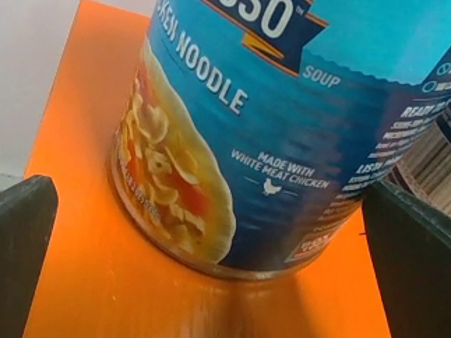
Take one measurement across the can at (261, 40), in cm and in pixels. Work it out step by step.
Physical size ≈ 7.7 cm
Opposite edges: (155, 8), (450, 98)
Size in the image = √((450 - 155)² + (98 - 8)²) = 308 px
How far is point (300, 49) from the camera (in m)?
0.114
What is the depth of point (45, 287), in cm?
14.8
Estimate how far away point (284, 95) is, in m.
0.122
